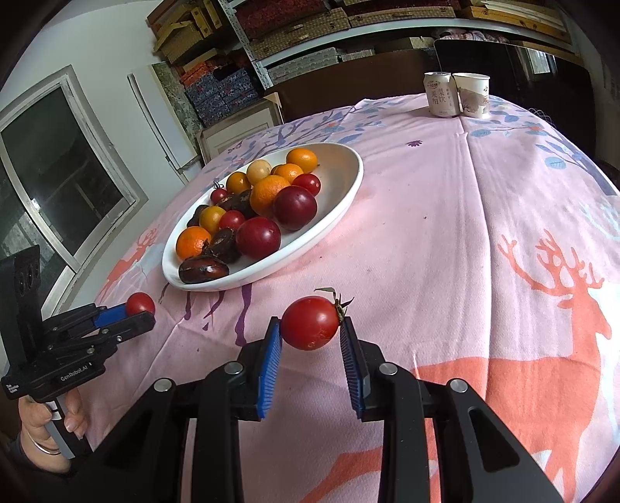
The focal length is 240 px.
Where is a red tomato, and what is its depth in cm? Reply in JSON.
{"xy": [309, 325], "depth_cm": 10.9}
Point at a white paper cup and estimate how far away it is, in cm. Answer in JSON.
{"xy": [472, 109], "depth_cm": 29.1}
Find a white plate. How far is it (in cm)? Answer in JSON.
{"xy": [339, 171], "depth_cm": 25.6}
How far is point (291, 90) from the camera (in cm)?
103.8
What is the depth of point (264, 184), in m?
0.230
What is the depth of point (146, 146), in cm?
106.9
